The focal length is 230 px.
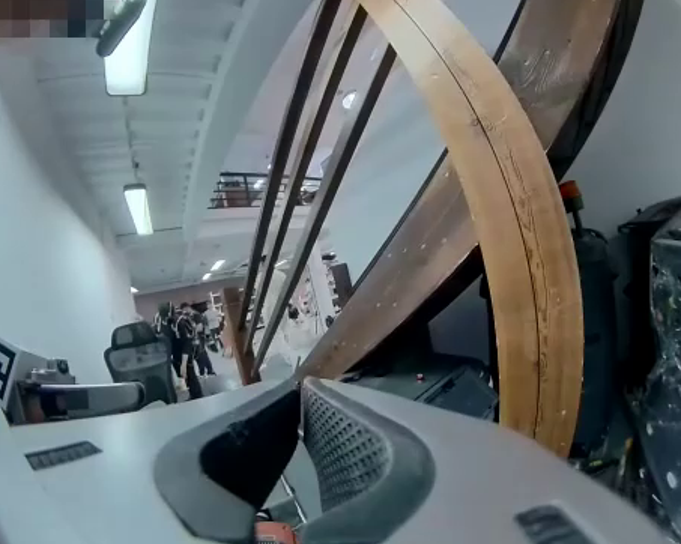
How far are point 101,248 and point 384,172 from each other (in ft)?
11.894

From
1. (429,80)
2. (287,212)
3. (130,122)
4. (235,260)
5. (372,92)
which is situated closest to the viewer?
(429,80)

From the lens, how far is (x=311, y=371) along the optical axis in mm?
1247

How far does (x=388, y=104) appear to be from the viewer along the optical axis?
7.066ft

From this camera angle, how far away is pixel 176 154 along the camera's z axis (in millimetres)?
1764

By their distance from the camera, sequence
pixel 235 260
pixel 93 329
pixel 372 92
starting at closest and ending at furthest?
pixel 372 92, pixel 93 329, pixel 235 260

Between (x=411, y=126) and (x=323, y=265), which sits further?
(x=323, y=265)

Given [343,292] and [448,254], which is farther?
[343,292]

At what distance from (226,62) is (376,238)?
2145mm

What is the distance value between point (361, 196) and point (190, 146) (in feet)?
6.513

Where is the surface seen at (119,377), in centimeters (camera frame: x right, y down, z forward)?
(-163.2, 83.7, 114.0)

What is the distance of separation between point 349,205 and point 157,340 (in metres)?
2.582

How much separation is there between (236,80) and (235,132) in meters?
0.549

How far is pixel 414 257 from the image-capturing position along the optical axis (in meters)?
0.668

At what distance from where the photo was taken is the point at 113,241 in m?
2.532

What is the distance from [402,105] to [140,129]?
97.80 inches

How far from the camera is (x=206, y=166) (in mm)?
1862

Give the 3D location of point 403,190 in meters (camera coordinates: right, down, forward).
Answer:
(0.647, -0.812, 2.213)

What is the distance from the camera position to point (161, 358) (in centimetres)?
137.9

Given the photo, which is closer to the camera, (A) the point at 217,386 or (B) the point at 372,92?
(B) the point at 372,92

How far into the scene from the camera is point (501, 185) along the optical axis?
341mm

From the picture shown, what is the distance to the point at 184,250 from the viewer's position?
3.967 metres

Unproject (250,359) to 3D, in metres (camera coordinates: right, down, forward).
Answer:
(-0.829, 0.841, 1.950)
